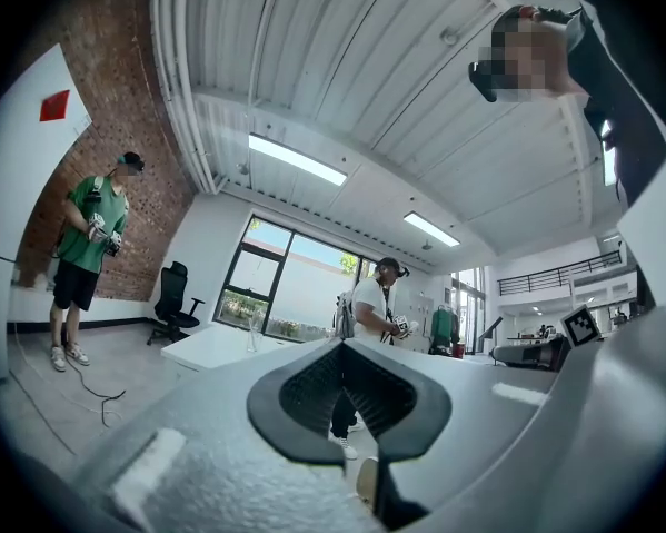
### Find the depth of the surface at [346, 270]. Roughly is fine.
Approximately 374 centimeters.

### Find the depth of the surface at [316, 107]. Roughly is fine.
Approximately 127 centimeters.

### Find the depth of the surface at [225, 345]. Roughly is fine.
Approximately 76 centimeters.

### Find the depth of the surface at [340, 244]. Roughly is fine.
Approximately 363 centimeters.

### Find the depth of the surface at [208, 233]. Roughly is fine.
Approximately 257 centimeters.

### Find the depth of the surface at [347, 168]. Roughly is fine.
Approximately 198 centimeters.

